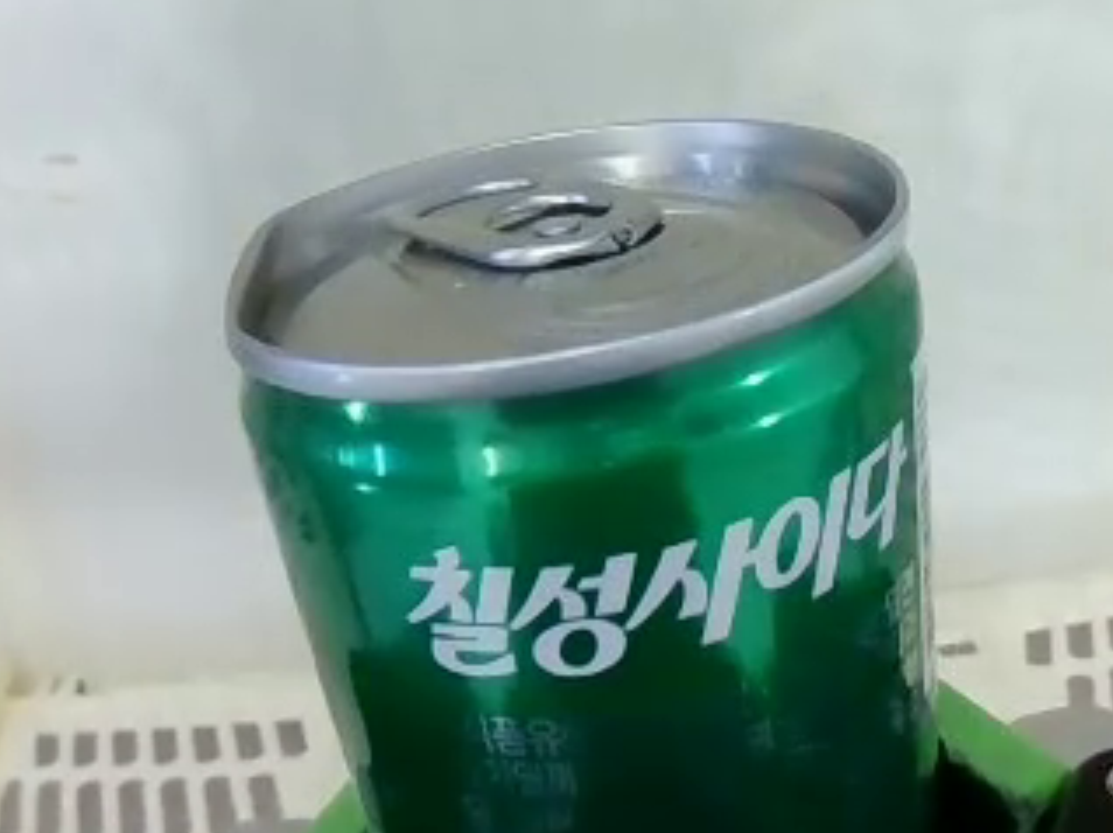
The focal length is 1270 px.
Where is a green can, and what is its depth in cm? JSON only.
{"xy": [579, 404], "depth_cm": 8.3}
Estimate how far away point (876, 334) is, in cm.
9.0
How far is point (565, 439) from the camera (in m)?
0.083
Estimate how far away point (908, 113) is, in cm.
28.4
